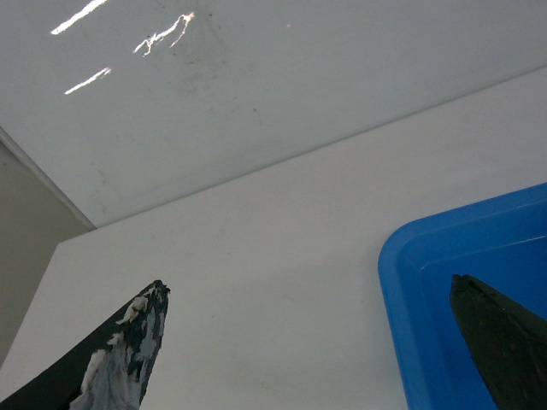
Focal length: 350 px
Query: What's the depth to pixel 295,49?
Result: 0.344m
Query: Work out how far pixel 113,60 is from the camera's viewpoint.
Result: 0.377m
Query: How much farther into the scene does pixel 207,120 lie than pixel 96,348?
Result: 0.339m
Query: which one is more distant pixel 302,393 or pixel 171,361
Result: Pixel 171,361
Query: i need the depth for pixel 162,70
Result: 0.377m
Query: Measure the straight-line distance from pixel 162,70 to pixel 96,348.
Result: 0.370m
